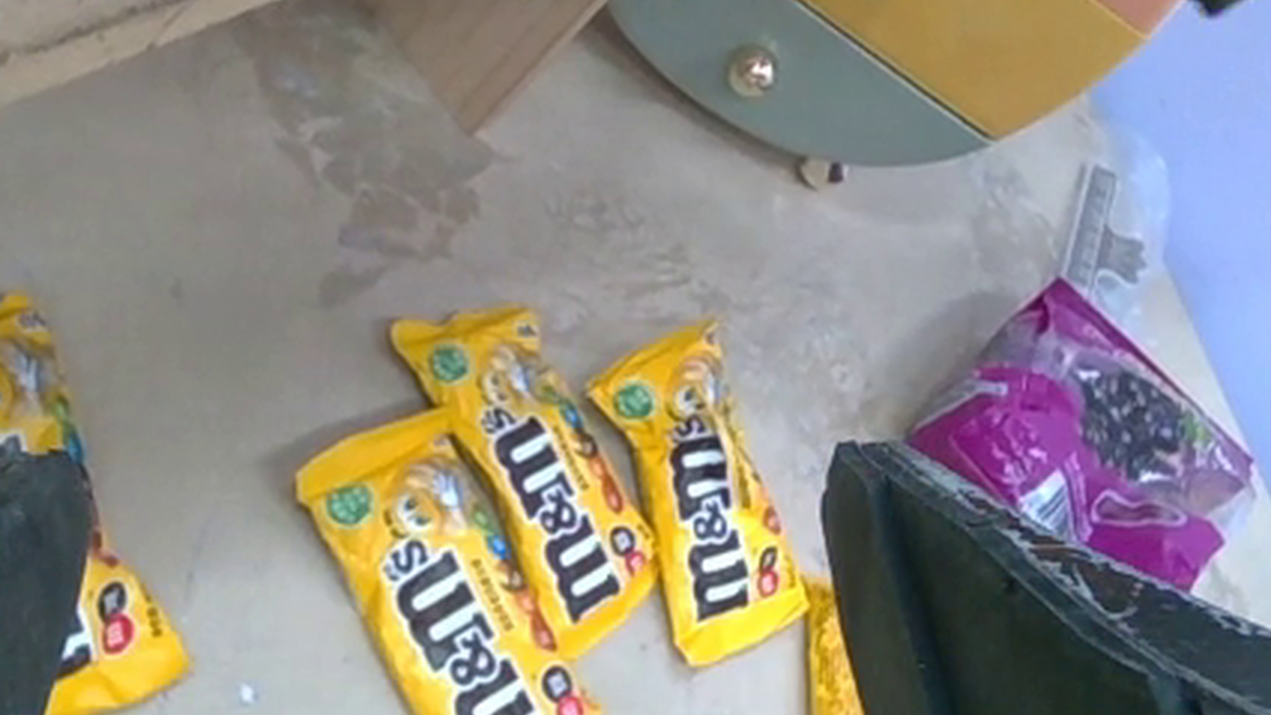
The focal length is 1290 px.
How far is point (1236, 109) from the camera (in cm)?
79.1
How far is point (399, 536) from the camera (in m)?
0.42
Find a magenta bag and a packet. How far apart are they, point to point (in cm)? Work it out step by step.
Magenta bag: pixel (1072, 435), depth: about 54.5 cm
Packet: pixel (731, 584), depth: about 48.8 cm
Gap across the image: about 16.2 cm
Depth gap = 54.5 - 48.8 = 5.7 cm
Straight-line distance = sqrt(gap across the image^2 + depth gap^2) = sqrt(16.2^2 + 5.7^2) = 17.2 cm
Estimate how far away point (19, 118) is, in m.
0.44
